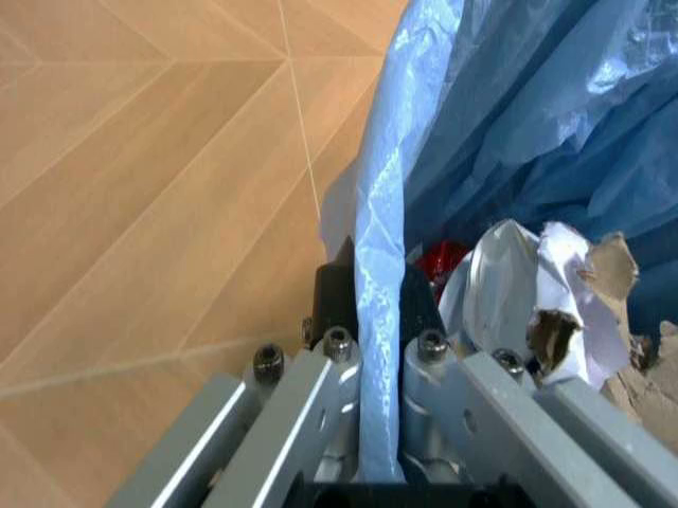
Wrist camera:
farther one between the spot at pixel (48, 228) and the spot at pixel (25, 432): the spot at pixel (48, 228)
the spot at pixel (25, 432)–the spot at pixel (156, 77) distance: 42.1 cm
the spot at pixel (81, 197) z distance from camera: 46.8 cm
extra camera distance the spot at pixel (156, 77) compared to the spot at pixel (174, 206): 8.5 cm
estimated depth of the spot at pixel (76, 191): 47.1 cm
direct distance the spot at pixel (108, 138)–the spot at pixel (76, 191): 7.8 cm
